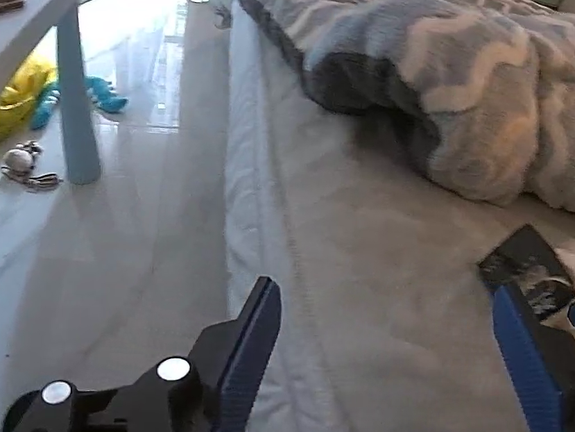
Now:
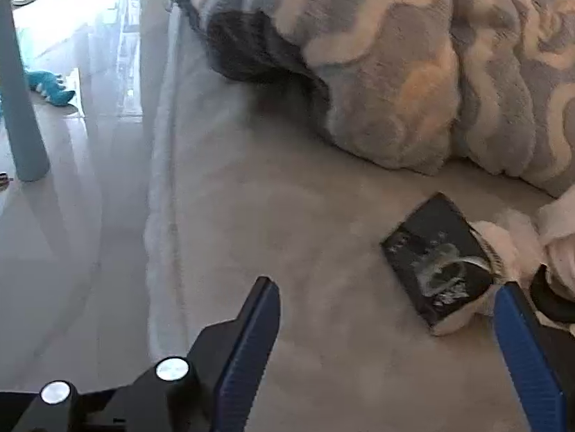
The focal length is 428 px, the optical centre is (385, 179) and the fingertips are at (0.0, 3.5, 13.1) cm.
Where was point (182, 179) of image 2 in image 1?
[294, 199]
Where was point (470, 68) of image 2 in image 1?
[547, 117]
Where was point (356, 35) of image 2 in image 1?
[469, 88]
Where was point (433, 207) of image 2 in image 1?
[523, 235]
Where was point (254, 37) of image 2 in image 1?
[376, 79]
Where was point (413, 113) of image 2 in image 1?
[505, 155]
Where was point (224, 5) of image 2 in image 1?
[344, 46]
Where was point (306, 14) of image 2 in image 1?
[429, 66]
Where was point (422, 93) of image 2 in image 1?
[514, 139]
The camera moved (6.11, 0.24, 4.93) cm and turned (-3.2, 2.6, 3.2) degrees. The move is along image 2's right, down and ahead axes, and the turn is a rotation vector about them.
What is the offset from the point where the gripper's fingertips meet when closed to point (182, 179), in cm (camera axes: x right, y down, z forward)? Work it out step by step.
In image 1: (294, 199)
Lens distortion: too large to triangulate
Depth by eye ~ 28.9 cm
Right of the camera ~ -15.0 cm
Down from the camera ~ 0.0 cm
Offset = (right, down, depth) - fingertips = (-15.0, 0.0, 28.9) - (0.0, 3.5, 13.1) = (-15.0, -3.5, 15.8) cm
Between the fingers? no
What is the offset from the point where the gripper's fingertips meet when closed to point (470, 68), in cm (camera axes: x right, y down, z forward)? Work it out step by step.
In image 1: (547, 117)
Lens distortion: too large to triangulate
Depth by eye ~ 32.8 cm
Right of the camera ~ 6.7 cm
Down from the camera ~ -8.8 cm
Offset = (right, down, depth) - fingertips = (6.7, -8.8, 32.8) - (0.0, 3.5, 13.1) = (6.7, -12.3, 19.7) cm
Between the fingers? no
